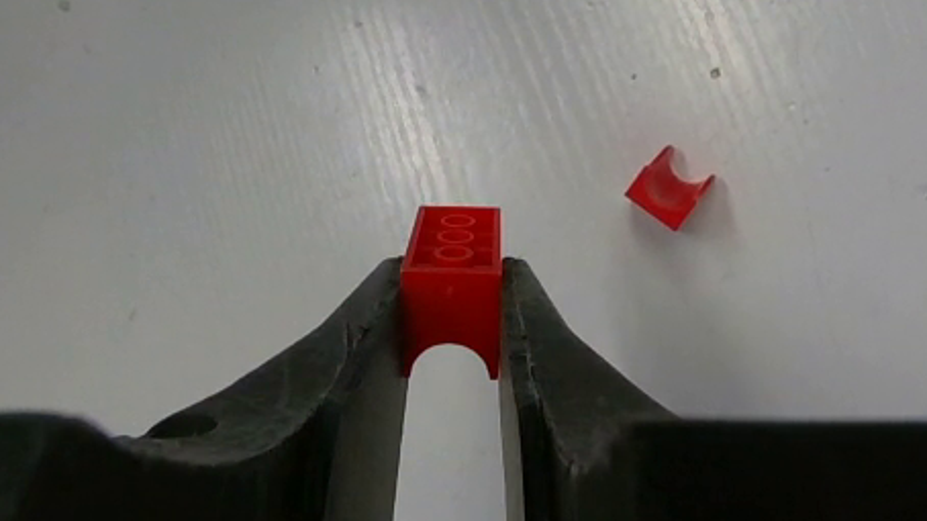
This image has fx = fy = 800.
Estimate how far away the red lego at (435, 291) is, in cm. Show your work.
Real size ~ 1.5 cm
Edges: (400, 290), (498, 293)
Size in the image = sqrt((498 - 400)**2 + (293 - 290)**2) = 98 px
Depth = focal length * real size / size in the image = 800 * 1.5 / 98 = 12.2 cm
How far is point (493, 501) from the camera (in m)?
0.03
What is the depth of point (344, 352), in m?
0.10
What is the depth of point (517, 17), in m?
0.24
